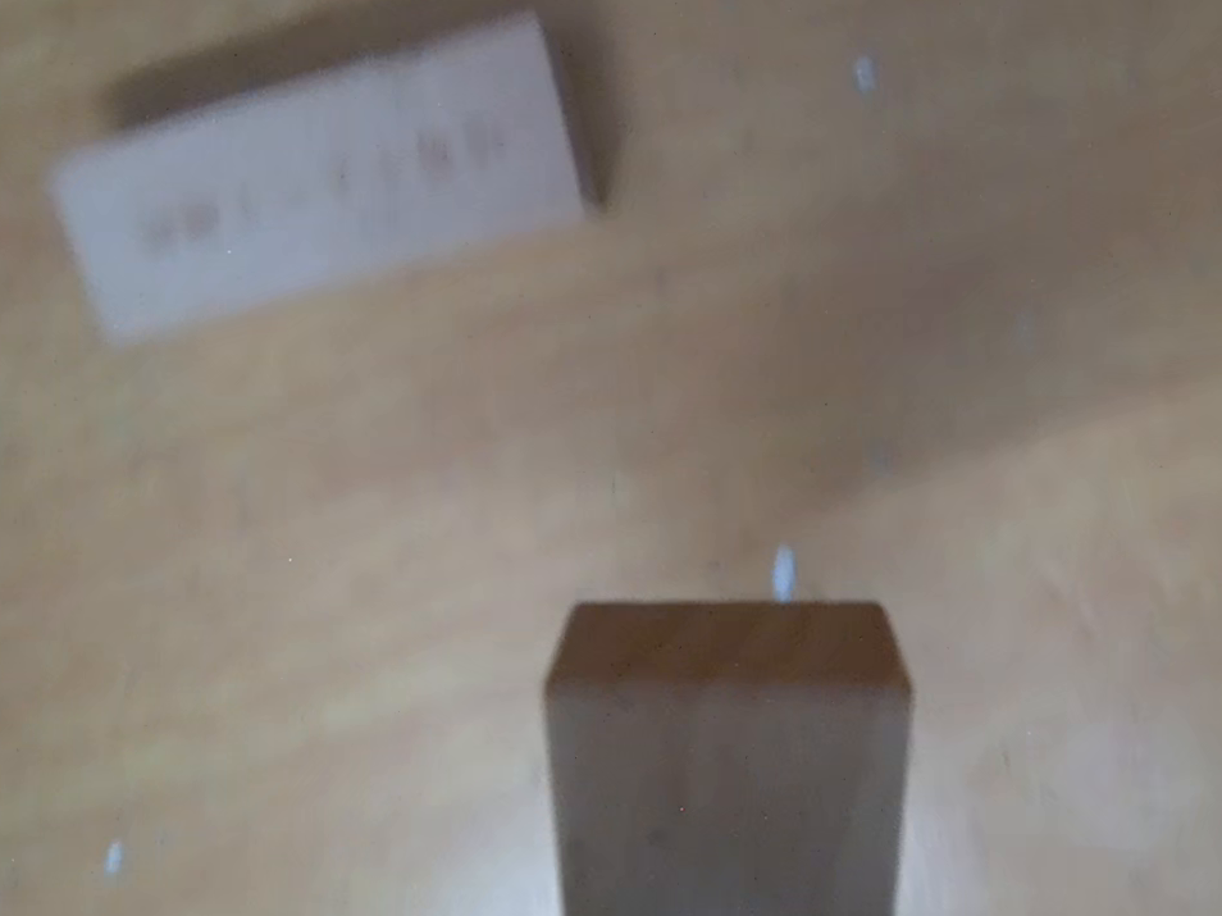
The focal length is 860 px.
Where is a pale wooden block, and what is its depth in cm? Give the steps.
Location: (404, 159)
Edge pixels: (76, 257), (564, 113)
Size in pixels = √((564 - 76)² + (257 - 113)²) = 509 px
Real size ≈ 7.3 cm
Distance = focal length · real size / size in pixels = 860 · 7.3 / 509 = 12.3 cm
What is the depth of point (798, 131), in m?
0.124
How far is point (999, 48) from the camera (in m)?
0.121
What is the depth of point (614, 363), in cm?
13.4
